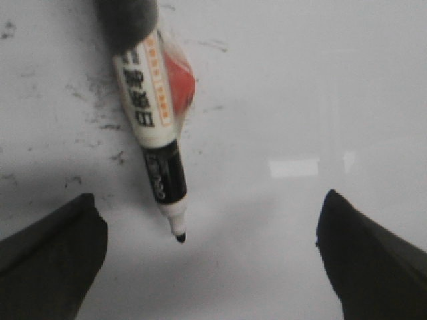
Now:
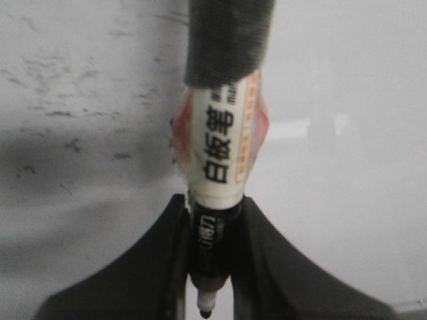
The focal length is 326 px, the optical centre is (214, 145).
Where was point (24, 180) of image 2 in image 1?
[71, 188]
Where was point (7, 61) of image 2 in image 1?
[77, 79]
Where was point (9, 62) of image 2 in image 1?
[78, 80]
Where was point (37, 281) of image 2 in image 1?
hidden
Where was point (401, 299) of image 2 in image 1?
out of view
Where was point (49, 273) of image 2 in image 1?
hidden
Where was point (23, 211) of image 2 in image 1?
hidden
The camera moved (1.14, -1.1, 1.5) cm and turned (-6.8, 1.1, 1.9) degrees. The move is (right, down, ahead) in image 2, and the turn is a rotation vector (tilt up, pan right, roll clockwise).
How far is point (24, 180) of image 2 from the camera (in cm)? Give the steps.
In image 1: (71, 188)
Lens distortion: small
With the camera's turn undone = (71, 188) rotated by (6.8, -1.1, -1.9) degrees = (66, 154)
Disparity in x = 66 - 24 = 42 px
Pixels from centre = 66 - 214 = -148 px
Depth = (focal length * move right - pixels from centre * move ahead) / disparity = (326 * 1.14 - (-148) * 1.5) / 42 = (371.64 - (-222)) / 42 = 593.64 / 42 = 14.1 cm
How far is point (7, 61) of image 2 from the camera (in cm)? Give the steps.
In image 1: (77, 79)
Lens distortion: small
With the camera's turn undone = (77, 79) rotated by (6.8, -1.1, -1.9) degrees = (62, 42)
Disparity in x = 62 - 7 = 55 px
Pixels from centre = 62 - 214 = -152 px
Depth = (focal length * move right - pixels from centre * move ahead) / disparity = (326 * 1.14 - (-152) * 1.5) / 55 = (371.64 - (-228)) / 55 = 599.64 / 55 = 10.9 cm
